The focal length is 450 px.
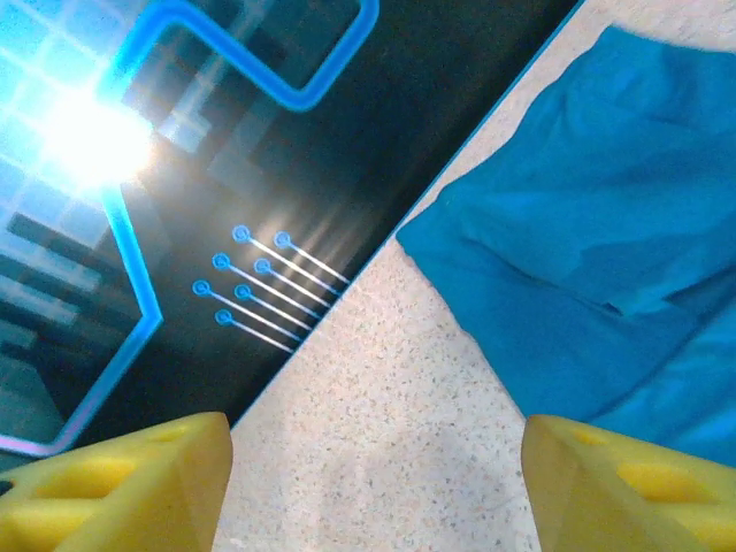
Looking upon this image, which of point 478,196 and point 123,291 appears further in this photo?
point 123,291

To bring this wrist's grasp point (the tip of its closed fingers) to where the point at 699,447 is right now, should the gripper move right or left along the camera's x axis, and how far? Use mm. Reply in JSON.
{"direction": "right", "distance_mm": 151}

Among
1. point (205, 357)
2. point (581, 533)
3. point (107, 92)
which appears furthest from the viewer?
point (205, 357)

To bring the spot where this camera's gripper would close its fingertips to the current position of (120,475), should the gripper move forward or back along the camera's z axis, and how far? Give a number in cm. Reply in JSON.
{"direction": "back", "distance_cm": 2.2}

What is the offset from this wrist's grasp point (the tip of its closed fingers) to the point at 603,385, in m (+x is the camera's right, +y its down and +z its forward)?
(0.129, 0.027, 0.152)

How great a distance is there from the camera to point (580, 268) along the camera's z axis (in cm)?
28.4

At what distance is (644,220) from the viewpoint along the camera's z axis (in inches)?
10.63

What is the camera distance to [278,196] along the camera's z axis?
456 millimetres

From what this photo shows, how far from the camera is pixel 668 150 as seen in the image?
10.69 inches

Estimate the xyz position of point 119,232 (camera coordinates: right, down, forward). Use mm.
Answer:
(-237, -40, 422)

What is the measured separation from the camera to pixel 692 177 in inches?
10.35

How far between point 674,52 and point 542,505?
36.1cm

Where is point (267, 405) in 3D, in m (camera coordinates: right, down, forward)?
(-0.114, 0.147, 0.505)

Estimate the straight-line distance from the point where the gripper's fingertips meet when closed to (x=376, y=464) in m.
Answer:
0.276

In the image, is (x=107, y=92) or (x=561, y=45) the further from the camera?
(x=561, y=45)

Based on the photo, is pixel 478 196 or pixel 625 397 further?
pixel 478 196

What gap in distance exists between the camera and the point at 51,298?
42.8 cm

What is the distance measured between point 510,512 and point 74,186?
0.427 m

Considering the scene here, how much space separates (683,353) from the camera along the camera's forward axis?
22.4 centimetres

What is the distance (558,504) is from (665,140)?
279mm

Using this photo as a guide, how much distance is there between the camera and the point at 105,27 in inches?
13.86

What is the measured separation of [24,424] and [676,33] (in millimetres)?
704

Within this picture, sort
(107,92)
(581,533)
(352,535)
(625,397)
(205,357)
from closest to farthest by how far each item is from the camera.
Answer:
(581,533), (625,397), (352,535), (107,92), (205,357)

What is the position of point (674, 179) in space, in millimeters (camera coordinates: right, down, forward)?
(186, -58, 269)

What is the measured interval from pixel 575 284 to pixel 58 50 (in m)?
0.423

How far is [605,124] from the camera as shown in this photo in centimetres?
31.8

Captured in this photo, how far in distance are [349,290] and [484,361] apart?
21.2 centimetres
